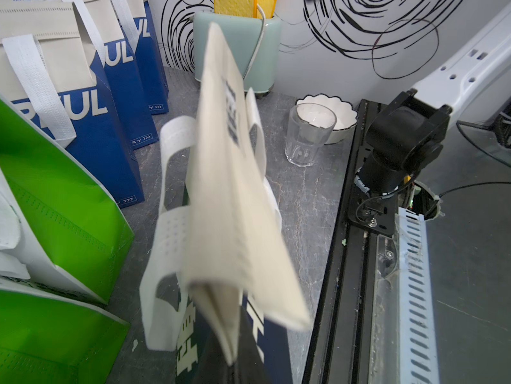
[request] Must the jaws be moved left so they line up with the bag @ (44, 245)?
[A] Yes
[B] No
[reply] A
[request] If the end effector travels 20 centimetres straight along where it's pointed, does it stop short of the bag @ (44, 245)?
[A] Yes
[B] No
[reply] B
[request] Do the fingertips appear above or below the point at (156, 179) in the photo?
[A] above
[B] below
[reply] B
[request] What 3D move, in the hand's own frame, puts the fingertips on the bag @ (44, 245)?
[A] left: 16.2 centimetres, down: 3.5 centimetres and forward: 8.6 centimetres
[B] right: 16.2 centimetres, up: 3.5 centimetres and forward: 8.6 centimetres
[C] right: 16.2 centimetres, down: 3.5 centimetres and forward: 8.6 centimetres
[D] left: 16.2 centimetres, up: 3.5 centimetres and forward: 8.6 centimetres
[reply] A
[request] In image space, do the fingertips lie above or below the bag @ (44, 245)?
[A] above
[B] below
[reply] B
